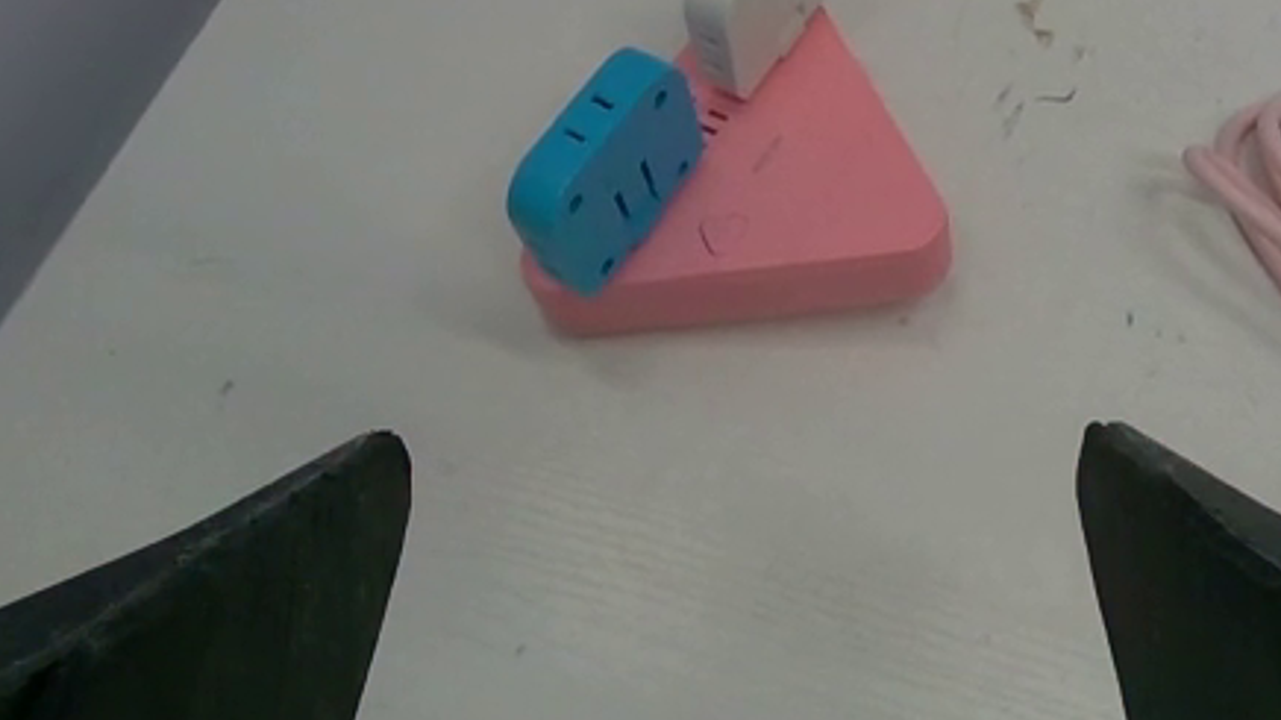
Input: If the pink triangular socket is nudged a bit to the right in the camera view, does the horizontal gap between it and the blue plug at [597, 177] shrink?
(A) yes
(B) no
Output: B
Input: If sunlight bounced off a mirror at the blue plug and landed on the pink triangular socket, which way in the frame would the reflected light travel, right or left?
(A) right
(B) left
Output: A
